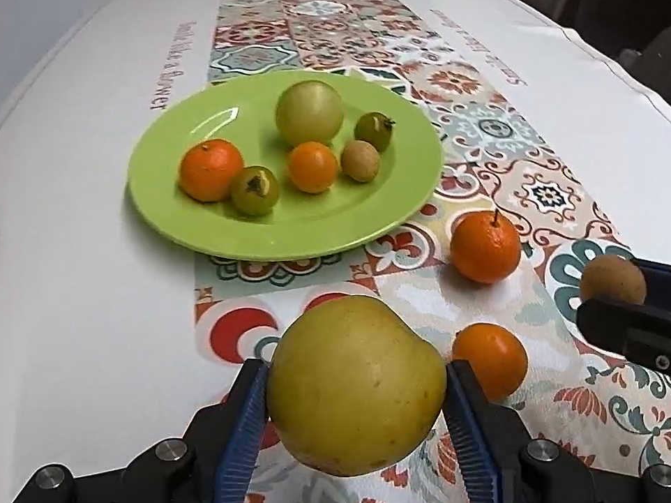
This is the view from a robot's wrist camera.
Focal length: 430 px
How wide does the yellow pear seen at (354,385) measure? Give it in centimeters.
4.6
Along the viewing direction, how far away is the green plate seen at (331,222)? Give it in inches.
9.7
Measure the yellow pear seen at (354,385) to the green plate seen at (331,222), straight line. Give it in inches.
6.1
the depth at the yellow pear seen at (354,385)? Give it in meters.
0.099
